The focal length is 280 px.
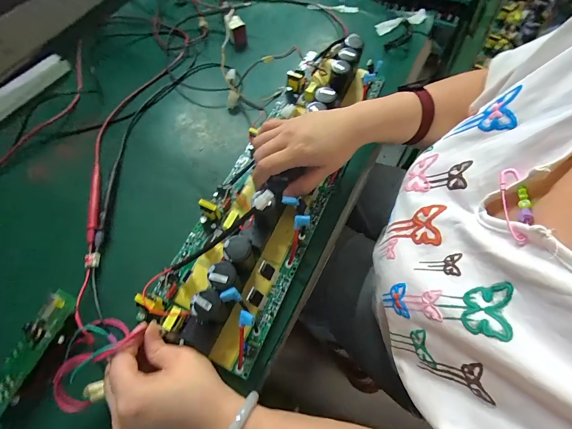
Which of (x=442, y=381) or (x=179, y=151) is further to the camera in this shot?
(x=179, y=151)

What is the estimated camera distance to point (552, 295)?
0.157 m

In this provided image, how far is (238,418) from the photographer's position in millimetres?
243

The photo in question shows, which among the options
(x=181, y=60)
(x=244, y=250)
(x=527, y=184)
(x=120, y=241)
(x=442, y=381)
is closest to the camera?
(x=527, y=184)

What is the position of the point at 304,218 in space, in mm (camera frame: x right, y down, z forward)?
(20, 4, 308)

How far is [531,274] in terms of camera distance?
17.1cm

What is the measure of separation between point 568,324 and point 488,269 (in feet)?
0.178

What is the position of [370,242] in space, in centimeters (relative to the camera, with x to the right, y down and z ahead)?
(16.9, 5.6, 56.4)

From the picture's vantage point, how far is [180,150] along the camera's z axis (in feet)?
1.337

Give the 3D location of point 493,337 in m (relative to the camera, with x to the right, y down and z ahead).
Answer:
(0.128, 0.076, 0.174)

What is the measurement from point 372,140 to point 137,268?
33.3 centimetres

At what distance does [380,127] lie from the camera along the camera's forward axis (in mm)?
329

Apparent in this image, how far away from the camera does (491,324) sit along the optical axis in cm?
17.9

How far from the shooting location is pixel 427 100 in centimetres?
34.9

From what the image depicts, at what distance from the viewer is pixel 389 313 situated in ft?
0.901

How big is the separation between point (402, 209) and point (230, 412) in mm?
250

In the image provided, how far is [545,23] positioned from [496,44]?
0.433ft

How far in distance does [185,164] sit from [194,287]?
177 mm

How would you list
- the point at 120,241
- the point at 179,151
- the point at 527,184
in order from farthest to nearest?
the point at 179,151, the point at 120,241, the point at 527,184

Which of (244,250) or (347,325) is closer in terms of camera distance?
(244,250)

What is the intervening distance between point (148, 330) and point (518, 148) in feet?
1.181

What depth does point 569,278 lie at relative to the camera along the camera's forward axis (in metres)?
0.155

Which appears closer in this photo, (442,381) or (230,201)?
(442,381)
